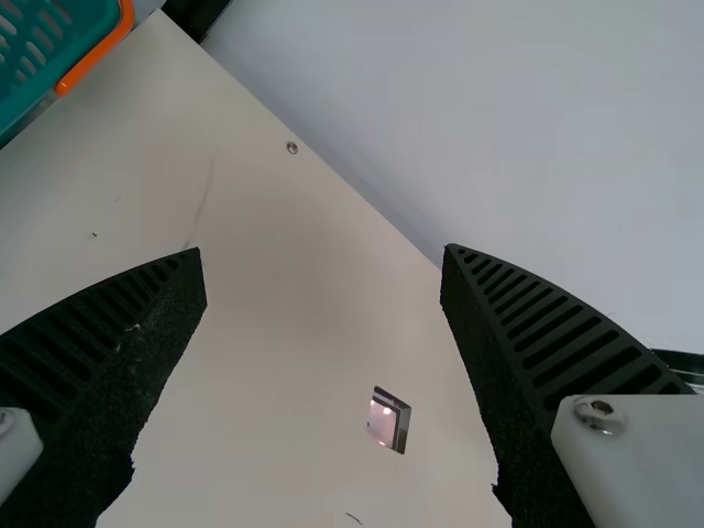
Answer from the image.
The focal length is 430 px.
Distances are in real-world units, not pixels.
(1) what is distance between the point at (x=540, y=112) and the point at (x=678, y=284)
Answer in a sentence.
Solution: Going straight from the point at (x=540, y=112) to the point at (x=678, y=284) covers 32.3 cm.
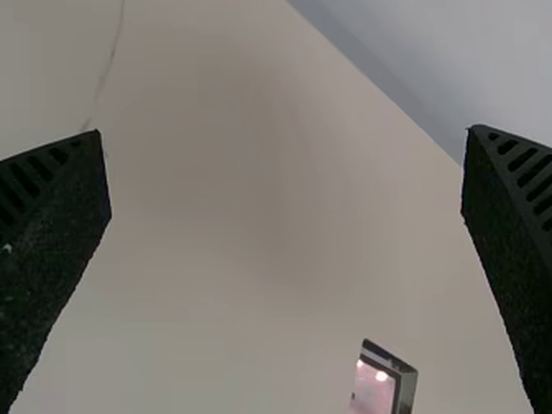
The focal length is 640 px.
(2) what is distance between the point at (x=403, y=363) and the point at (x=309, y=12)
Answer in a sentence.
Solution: Going straight from the point at (x=403, y=363) to the point at (x=309, y=12) covers 28.6 cm.
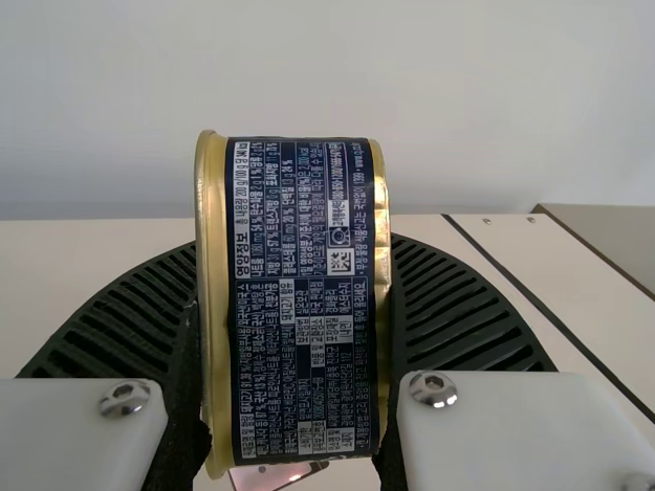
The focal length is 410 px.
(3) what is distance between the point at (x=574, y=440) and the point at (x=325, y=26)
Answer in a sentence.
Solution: Going straight from the point at (x=574, y=440) to the point at (x=325, y=26) covers 39.6 cm.
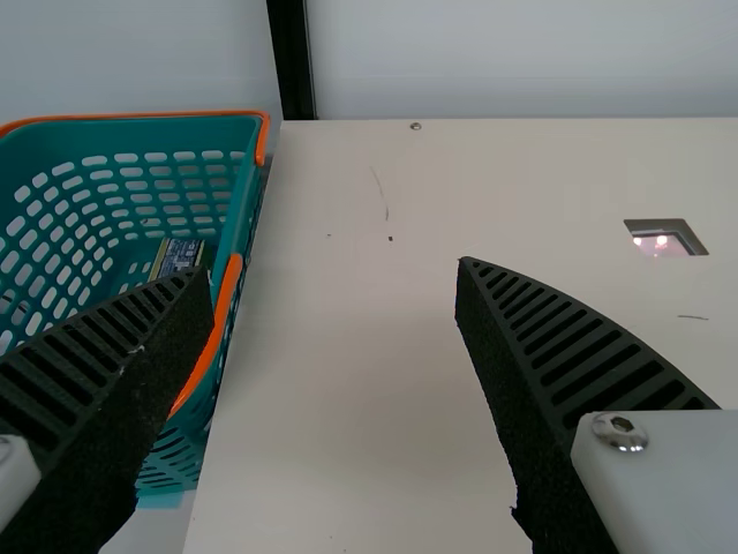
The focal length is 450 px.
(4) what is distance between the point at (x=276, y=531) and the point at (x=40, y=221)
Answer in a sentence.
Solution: Going straight from the point at (x=276, y=531) to the point at (x=40, y=221) covers 40.0 cm.
